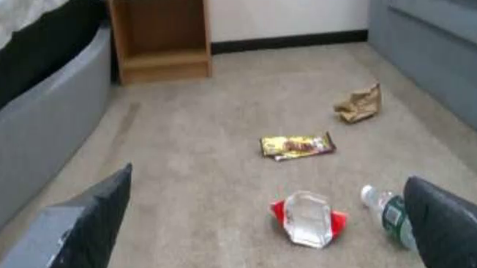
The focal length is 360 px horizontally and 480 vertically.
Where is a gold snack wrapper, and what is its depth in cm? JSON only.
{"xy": [282, 149], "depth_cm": 101.1}
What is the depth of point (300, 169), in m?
0.944
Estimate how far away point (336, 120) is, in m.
1.159
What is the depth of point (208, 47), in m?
1.528
